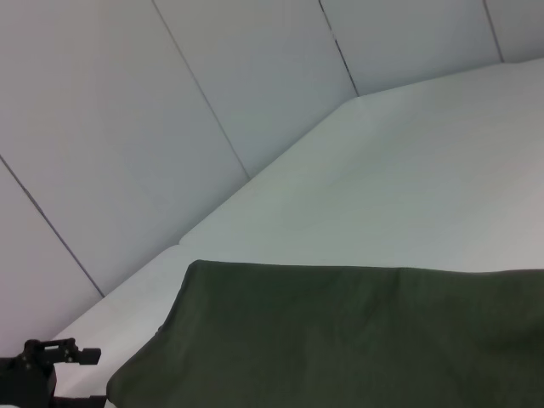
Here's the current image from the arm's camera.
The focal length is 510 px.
**Less than 80 centimetres from the camera: is that where pixel column 264, row 387 is?
1. Yes 2. No**
1. Yes

**What's the camera's distance to pixel column 219, row 162?
1. 108.3 centimetres 2. 54.6 centimetres**
1. 108.3 centimetres

**What is the depth value of pixel column 370, row 314?
1. 51.5 centimetres 2. 23.2 centimetres 3. 34.6 centimetres**
1. 51.5 centimetres

